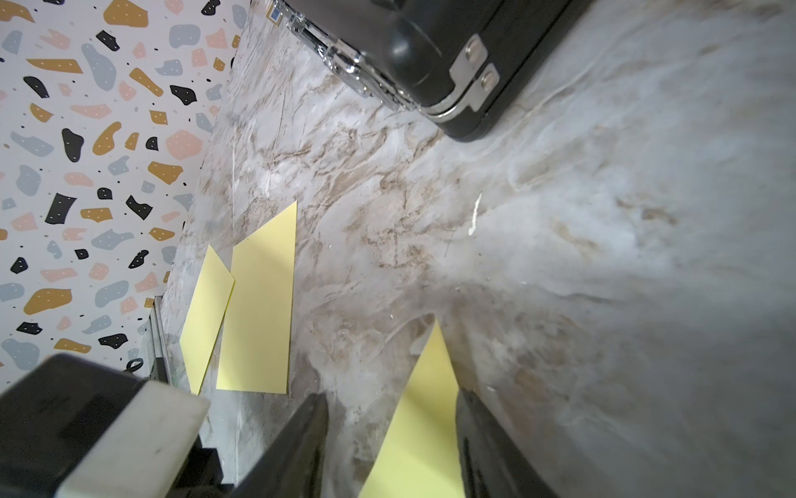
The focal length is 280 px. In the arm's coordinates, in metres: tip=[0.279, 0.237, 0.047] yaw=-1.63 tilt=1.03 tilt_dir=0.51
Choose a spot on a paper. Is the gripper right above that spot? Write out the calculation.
Paper: at (255, 339)
Going straight down, the gripper lands at: (444, 397)
Error right in the image ≈ -0.195 m
Error up in the image ≈ 0.028 m
Image right, in the arm's axes = (cos(yaw), sin(yaw)) = (cos(-1.63), sin(-1.63)) = (-0.059, -0.998)
Image up, in the arm's axes = (-sin(yaw), cos(yaw)) = (0.998, -0.059)
Move = error right × image right + error up × image up = -0.195 × (-0.059, -0.998) + 0.028 × (0.998, -0.059) = (0.039, 0.193) m
New position = tip + move = (0.279, 0.237) + (0.039, 0.193) = (0.318, 0.430) m
Length of the move = √(0.039² + 0.193²) = 0.197 m
Lined up (within 0.02 m)? 0.197 ≥ 0.02, so no
